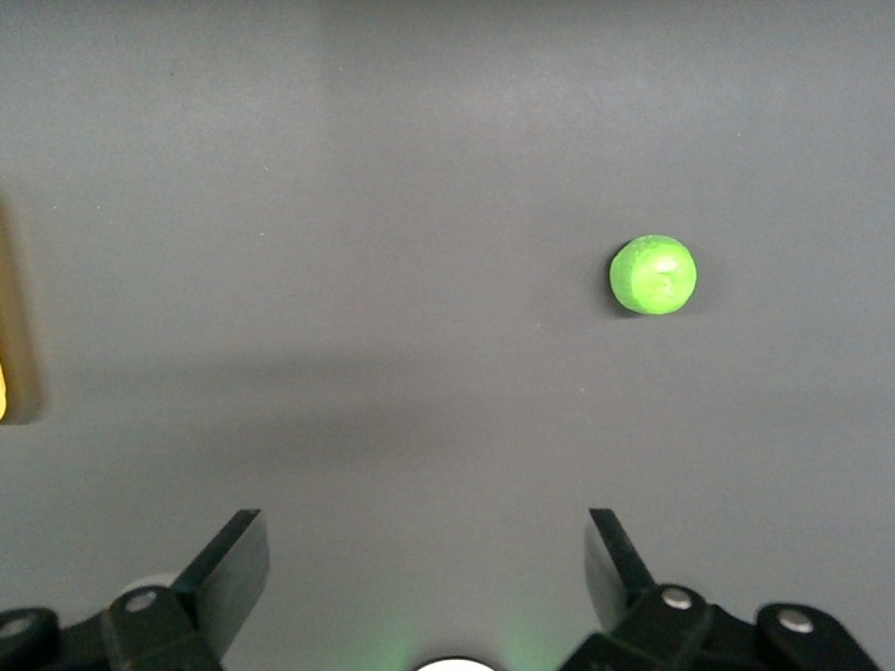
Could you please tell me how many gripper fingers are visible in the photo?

Two fingers

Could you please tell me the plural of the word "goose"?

Geese

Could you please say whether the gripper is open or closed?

The gripper is open.

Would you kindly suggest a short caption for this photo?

Round green object on a gray surface

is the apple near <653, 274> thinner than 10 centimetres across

yes

